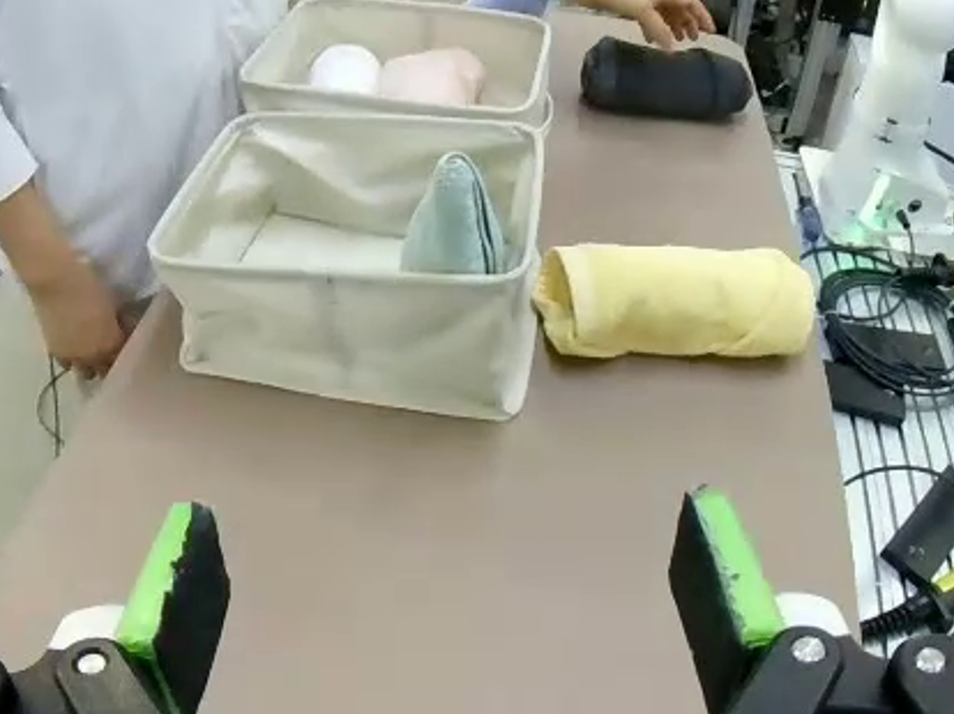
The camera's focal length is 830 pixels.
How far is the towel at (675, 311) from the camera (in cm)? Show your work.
Actual size ~ 8.9 cm
Edges: (675, 247), (675, 355)
Apparent size = 355 - 247 = 108 px
Distance = focal length * actual size / apparent size = 830 * 8.9 / 108 = 68.4 cm
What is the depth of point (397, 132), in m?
0.722
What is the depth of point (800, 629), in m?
0.097
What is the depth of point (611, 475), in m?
0.592
